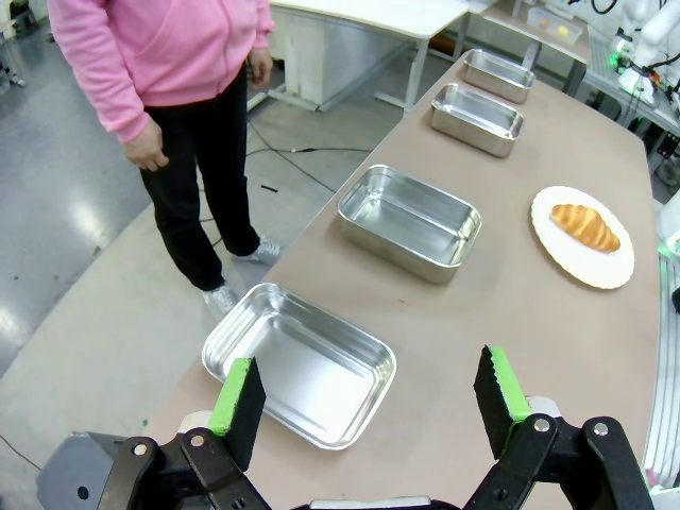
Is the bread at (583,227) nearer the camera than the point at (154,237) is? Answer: Yes
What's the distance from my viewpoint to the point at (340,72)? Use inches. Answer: 86.4 in
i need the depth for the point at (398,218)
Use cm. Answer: 58.0 cm
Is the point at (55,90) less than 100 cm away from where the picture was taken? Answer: No
